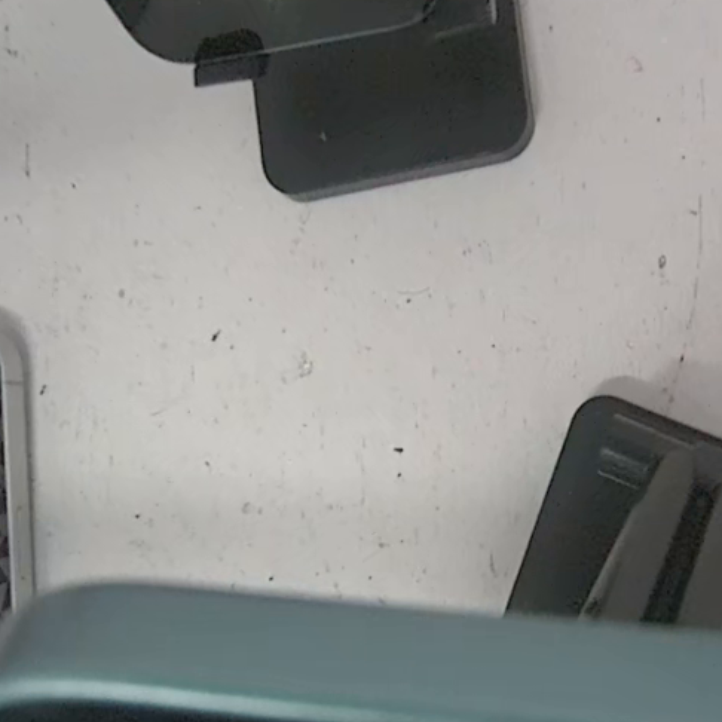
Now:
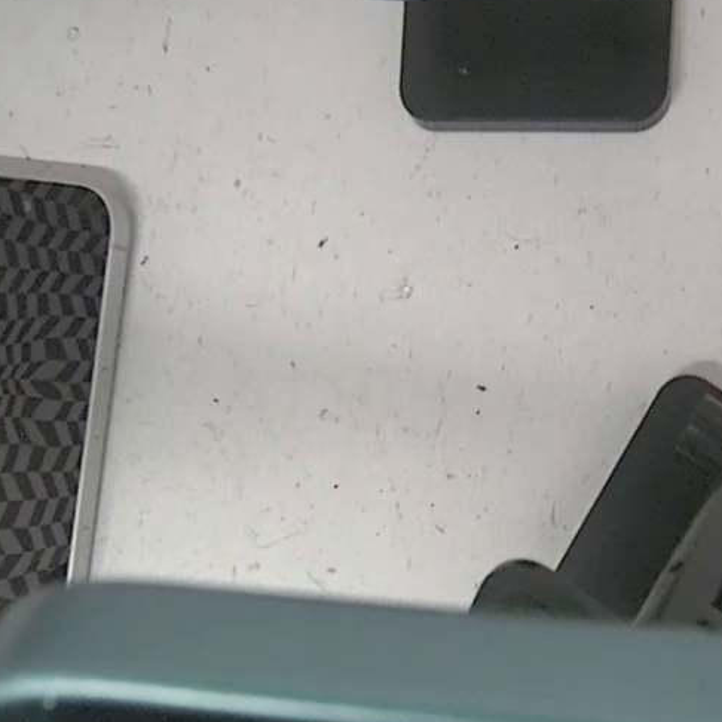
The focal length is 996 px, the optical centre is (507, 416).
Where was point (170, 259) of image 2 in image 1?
[67, 383]
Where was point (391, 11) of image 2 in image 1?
[240, 91]
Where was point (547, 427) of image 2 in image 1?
[471, 475]
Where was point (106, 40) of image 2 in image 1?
out of view
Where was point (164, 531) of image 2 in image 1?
hidden
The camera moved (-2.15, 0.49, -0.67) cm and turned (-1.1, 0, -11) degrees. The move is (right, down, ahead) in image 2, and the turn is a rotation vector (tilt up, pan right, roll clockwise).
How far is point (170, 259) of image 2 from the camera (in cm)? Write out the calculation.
In image 1: (67, 383)
Lens distortion: small, but non-square pixels can throw off triangulation
Depth ≈ 28.3 cm
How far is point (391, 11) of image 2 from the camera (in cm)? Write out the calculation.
In image 1: (240, 91)
Lens distortion: small, but non-square pixels can throw off triangulation
Depth ≈ 27.5 cm
